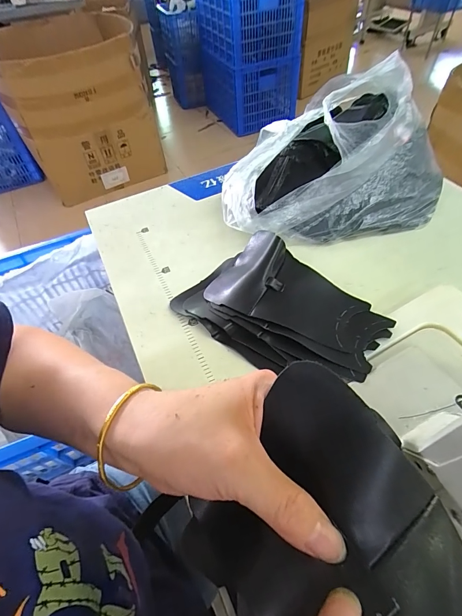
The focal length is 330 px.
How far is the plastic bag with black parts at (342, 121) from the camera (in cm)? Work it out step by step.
Endpoints: (223, 181), (442, 181)
Real size ≈ 32.2 cm
Size in the image = 442 − 223 = 219 px
Depth = focal length × real size / size in the image = 330 × 32.2 / 219 = 48.5 cm
